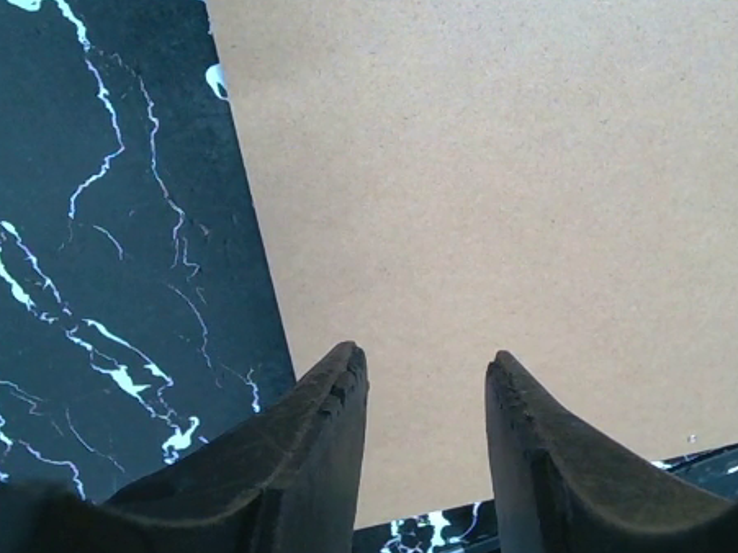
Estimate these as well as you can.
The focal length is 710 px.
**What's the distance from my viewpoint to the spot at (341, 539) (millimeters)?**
114 millimeters

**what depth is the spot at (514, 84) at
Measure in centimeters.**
23.8 centimeters

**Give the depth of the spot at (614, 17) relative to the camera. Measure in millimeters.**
230 millimeters

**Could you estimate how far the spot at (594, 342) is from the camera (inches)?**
12.2 inches

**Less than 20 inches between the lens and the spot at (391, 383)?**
yes

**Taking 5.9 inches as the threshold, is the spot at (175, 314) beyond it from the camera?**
yes

